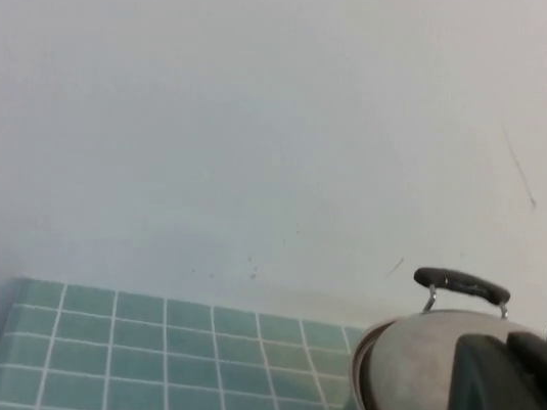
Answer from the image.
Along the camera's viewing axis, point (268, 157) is 23.0 in out.
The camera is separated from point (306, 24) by 20.9 in.
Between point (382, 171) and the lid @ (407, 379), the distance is 10.1 in.
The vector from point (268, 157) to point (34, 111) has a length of 8.3 in.
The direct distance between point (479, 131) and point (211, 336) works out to 12.9 in.
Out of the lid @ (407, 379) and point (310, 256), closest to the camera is the lid @ (407, 379).
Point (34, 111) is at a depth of 21.0 in.
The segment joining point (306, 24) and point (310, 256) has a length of 9.2 in.
